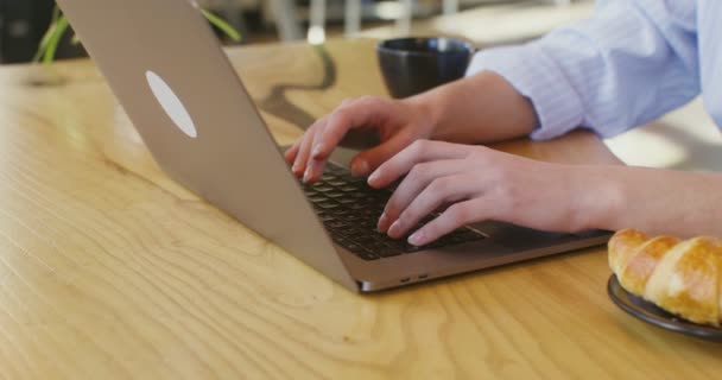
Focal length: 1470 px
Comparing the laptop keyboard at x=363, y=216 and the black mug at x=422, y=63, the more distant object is the black mug.
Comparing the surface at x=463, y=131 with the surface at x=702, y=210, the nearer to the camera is the surface at x=702, y=210.
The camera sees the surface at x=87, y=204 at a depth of one hundred twenty centimetres.
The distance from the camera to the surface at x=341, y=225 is one hundred ten centimetres.
